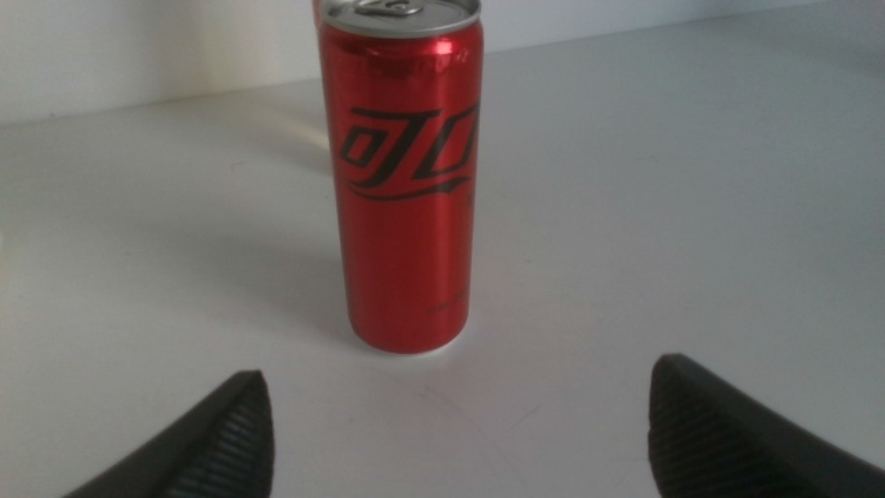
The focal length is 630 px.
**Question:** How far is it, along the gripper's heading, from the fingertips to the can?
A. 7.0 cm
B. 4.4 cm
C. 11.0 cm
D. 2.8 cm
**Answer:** C. 11.0 cm

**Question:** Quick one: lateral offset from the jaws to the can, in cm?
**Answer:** 1.7 cm to the left

